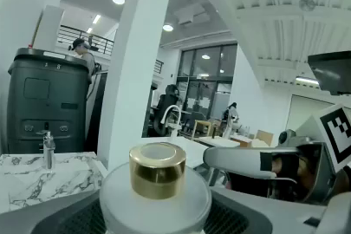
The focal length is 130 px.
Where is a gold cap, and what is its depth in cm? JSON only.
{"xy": [158, 170], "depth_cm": 5.6}
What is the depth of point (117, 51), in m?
0.721
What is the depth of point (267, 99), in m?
3.984
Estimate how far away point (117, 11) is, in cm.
414.9
